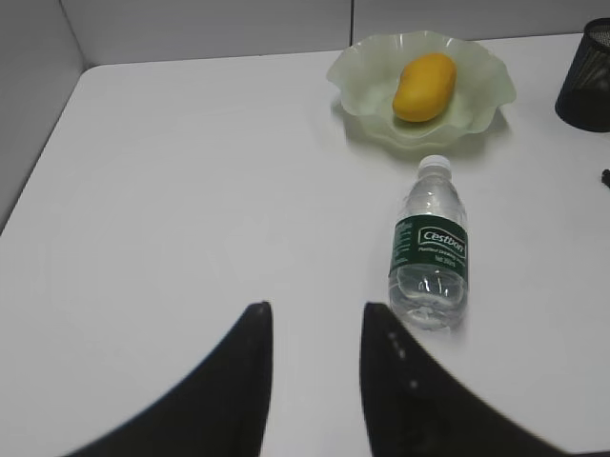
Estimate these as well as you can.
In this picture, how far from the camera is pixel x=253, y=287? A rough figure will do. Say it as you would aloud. Four hundred twenty-one millimetres
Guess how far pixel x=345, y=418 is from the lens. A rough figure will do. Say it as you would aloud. Three hundred forty millimetres
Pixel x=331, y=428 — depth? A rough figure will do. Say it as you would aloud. Three hundred thirty-six millimetres
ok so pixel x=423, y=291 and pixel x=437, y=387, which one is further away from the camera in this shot Pixel x=423, y=291
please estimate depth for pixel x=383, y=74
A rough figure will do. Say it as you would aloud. Six hundred twenty-four millimetres
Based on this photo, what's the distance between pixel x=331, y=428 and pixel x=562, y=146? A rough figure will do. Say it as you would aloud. Four hundred nine millimetres
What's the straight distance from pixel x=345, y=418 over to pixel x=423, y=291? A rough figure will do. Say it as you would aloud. One hundred seven millimetres
